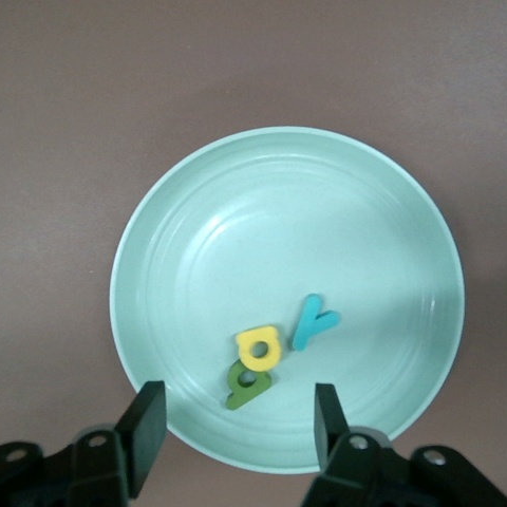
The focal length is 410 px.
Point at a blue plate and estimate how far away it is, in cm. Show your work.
Position in the image: (271, 217)
Endpoints: (123, 365), (448, 230)
Apparent size = √((448 − 123)² + (365 − 230)²) = 352 px
Real size ≈ 19.7 cm
Depth = focal length × real size / apparent size = 410 × 19.7 / 352 = 22.9 cm
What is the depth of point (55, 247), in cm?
25.6
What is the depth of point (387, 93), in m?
0.237
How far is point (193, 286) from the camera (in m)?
0.249
